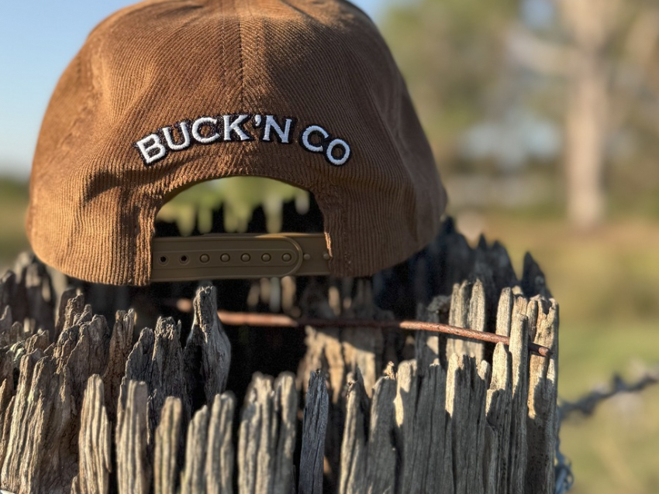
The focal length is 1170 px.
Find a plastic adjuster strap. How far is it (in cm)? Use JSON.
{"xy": [239, 257], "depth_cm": 50.3}
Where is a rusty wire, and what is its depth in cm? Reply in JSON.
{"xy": [373, 324], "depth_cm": 56.6}
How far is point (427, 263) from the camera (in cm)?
61.0
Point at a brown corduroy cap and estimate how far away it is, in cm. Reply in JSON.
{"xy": [230, 123], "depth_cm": 49.2}
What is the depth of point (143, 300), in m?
0.623
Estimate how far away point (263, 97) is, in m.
0.499
